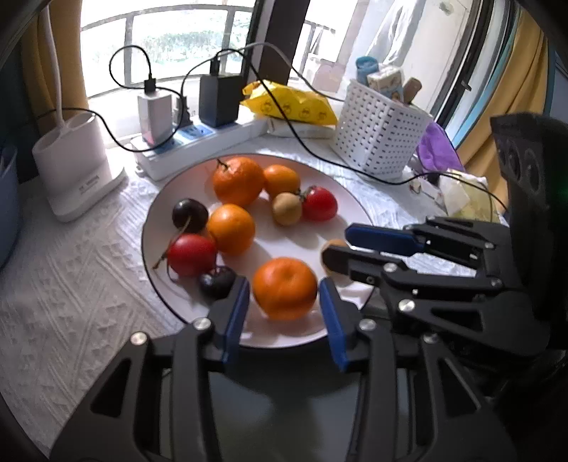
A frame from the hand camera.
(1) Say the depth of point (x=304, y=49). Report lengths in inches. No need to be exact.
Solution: 58
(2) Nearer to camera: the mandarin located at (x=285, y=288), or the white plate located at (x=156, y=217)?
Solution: mandarin
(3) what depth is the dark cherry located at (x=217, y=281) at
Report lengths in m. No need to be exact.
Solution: 0.11
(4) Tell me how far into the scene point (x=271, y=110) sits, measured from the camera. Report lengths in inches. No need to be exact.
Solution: 11
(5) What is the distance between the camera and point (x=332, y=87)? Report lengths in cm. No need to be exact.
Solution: 172
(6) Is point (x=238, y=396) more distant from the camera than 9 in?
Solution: No.
